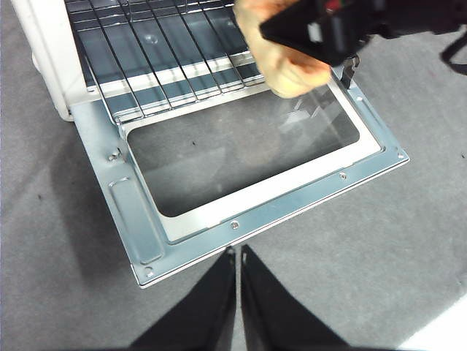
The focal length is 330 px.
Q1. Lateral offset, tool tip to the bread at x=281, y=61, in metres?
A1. 0.035 right

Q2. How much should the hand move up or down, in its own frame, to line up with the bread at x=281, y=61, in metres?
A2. 0.064 up

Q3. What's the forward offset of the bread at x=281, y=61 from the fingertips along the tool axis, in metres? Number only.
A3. 0.176

